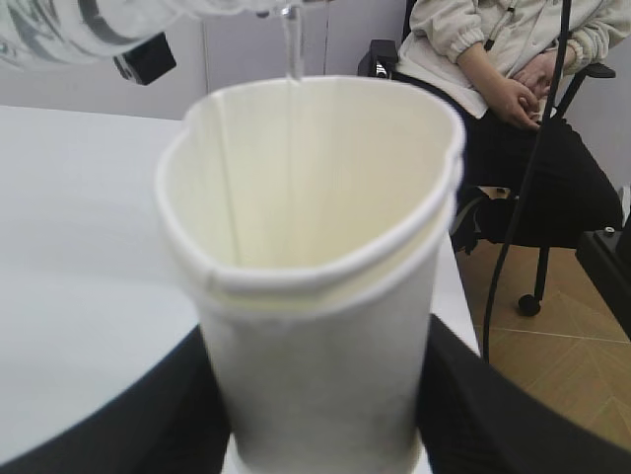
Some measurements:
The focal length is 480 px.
> Tell me the distance between the camera and pixel x=381, y=415. I need it in cm. Just the number.
9.2
> At what distance from the camera does pixel x=282, y=412 appear? I need it in cm. Just the number.
8.6
> I'm wondering how far the cup located at x=325, y=337 is from pixel x=319, y=446. I need it in cm. Just the number.
3.0
> Which is the more faraway one, pixel x=234, y=434 or the cup located at x=325, y=337?
pixel x=234, y=434
> In terms of depth, which comes first from the camera: pixel x=266, y=73 or pixel x=546, y=49?
pixel x=546, y=49
